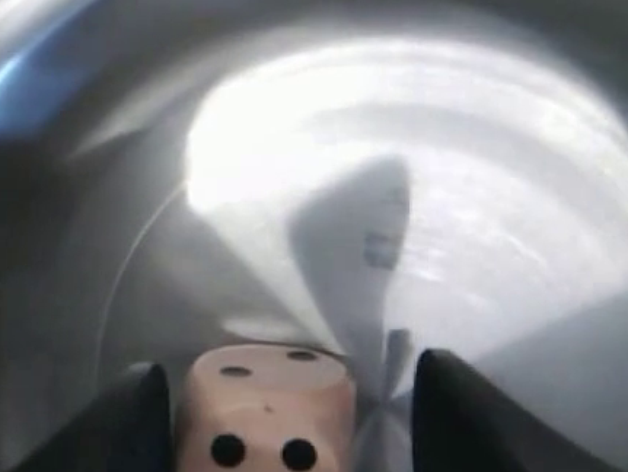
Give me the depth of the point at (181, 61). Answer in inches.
5.1 in

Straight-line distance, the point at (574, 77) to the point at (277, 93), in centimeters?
5.5 cm

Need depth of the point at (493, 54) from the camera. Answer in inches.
5.4 in

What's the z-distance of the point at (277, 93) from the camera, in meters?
0.138 m

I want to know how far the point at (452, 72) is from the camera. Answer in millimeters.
138 mm

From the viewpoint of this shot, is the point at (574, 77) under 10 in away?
yes

